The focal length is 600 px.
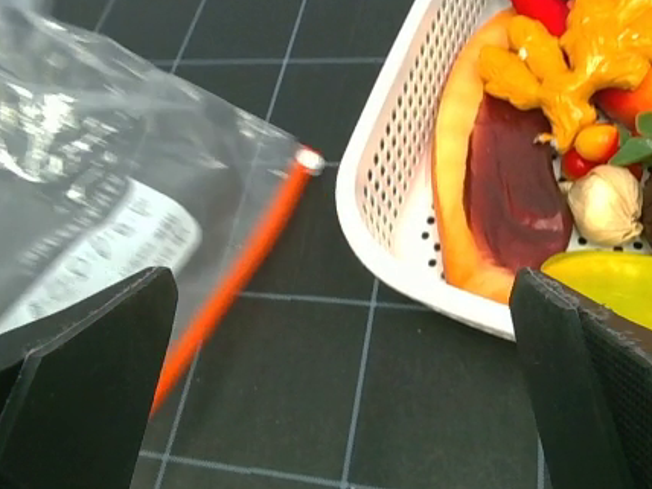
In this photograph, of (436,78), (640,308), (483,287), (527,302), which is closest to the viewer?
(527,302)

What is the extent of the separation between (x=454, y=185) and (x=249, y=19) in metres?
0.28

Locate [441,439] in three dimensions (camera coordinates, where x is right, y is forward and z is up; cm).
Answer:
(6.4, 33.2, -10.8)

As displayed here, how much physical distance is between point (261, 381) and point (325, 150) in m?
0.18

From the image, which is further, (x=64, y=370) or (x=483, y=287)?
(x=483, y=287)

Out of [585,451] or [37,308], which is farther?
[37,308]

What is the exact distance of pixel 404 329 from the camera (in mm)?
367

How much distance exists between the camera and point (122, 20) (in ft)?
1.90

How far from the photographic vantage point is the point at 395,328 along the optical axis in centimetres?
36.9

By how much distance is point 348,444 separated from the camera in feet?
1.12

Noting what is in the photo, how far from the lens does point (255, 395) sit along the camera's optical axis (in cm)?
36.8

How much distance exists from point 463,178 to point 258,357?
171 mm

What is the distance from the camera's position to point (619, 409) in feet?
0.31

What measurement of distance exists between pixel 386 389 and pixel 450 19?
10.20 inches

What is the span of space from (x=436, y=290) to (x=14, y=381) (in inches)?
8.77

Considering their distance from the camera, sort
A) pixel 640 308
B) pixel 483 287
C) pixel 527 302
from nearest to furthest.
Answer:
pixel 527 302 → pixel 640 308 → pixel 483 287

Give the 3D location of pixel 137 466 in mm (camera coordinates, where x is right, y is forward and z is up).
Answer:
(-111, 362, -131)

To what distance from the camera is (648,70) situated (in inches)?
13.72

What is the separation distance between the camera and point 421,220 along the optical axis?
0.40m

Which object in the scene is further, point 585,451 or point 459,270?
point 459,270

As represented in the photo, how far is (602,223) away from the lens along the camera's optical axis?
0.34 meters

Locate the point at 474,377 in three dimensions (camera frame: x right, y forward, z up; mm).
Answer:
(86, 345, -76)

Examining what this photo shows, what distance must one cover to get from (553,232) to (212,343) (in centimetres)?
22.4
